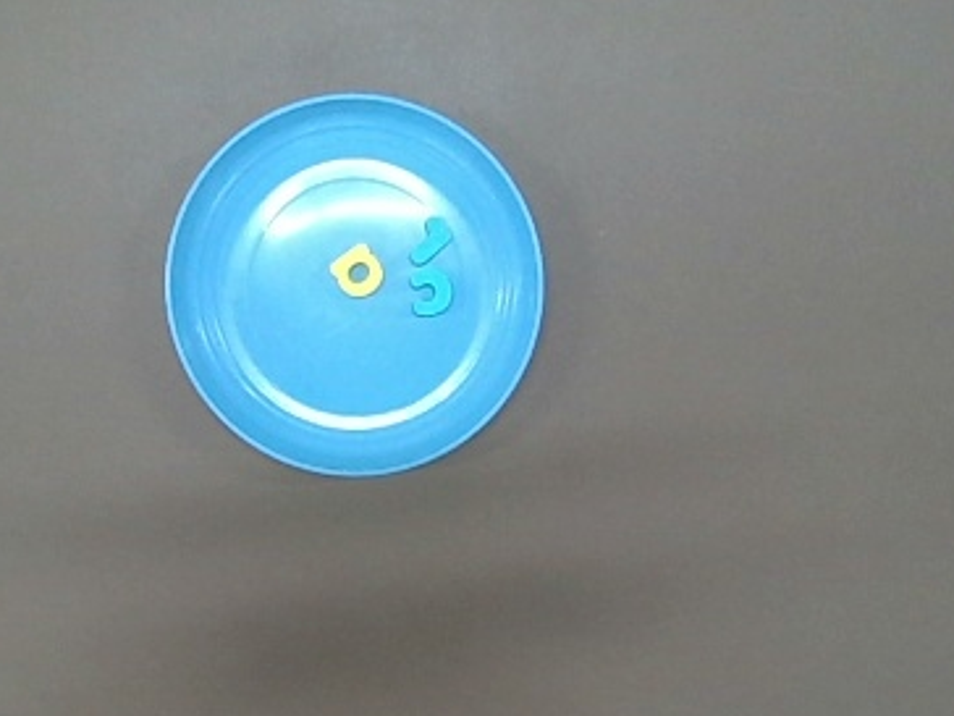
Query: What's the actual width across the blue plate? Answer in a sentence.
Result: The width across the blue plate works out to 19.7 cm.
